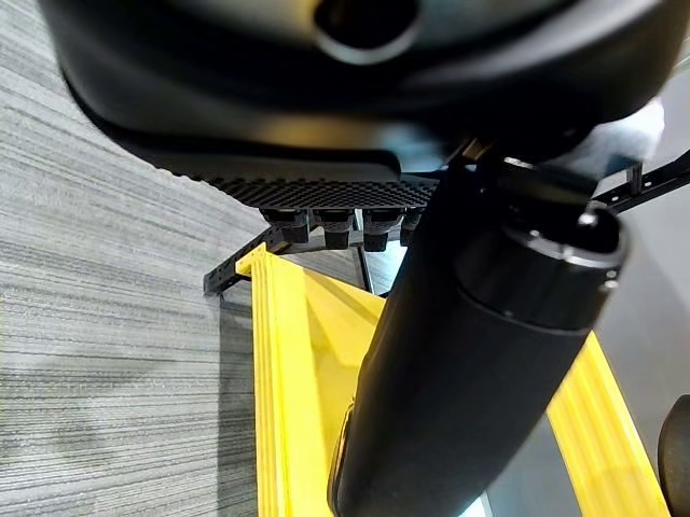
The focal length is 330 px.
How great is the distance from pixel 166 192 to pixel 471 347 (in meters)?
0.804

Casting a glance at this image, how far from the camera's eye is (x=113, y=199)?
620mm

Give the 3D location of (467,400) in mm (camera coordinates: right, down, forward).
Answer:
(23, 28, 70)

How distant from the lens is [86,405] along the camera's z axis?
47.6cm

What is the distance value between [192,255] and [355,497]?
0.699 metres

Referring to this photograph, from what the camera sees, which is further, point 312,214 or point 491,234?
point 312,214

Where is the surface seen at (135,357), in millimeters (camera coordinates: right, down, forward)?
(-370, 144, 546)

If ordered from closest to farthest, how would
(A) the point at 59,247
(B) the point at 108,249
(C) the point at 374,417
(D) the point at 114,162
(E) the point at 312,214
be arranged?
(C) the point at 374,417 < (E) the point at 312,214 < (A) the point at 59,247 < (B) the point at 108,249 < (D) the point at 114,162

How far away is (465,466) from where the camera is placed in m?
0.082

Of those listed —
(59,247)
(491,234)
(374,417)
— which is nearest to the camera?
(491,234)

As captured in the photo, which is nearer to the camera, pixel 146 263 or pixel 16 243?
pixel 16 243

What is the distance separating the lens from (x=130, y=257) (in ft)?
1.975

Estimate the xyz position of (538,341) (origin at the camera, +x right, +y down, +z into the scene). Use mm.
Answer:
(34, 13, 61)

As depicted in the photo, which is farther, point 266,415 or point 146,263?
point 146,263

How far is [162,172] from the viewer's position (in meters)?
0.725

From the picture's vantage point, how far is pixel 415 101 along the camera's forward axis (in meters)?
0.046

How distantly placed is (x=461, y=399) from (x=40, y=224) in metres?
0.694

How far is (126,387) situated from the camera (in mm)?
522

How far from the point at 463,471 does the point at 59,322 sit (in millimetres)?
620

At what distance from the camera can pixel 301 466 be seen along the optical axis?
0.466m

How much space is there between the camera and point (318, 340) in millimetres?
596

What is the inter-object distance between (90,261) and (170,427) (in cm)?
30.8

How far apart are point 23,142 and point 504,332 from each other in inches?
30.68
